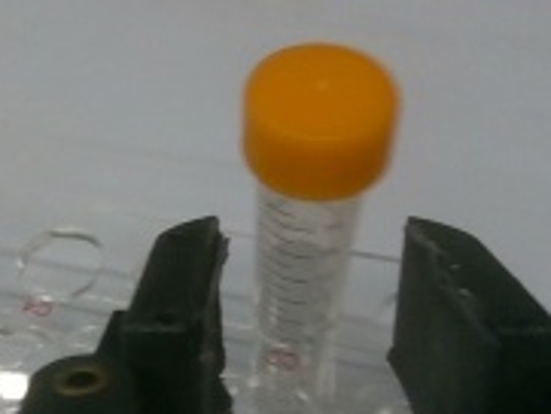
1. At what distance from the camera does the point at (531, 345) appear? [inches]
It's about 2.8 in away.
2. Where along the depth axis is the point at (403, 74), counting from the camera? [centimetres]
28.4 cm.
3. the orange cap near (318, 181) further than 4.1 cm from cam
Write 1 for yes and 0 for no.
1
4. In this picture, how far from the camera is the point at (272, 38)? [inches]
It's roughly 11.9 in from the lens.
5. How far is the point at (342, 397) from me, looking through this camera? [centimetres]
The depth is 17.9 cm.
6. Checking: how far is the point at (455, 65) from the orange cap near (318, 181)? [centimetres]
Roughly 22.0 cm in a straight line.
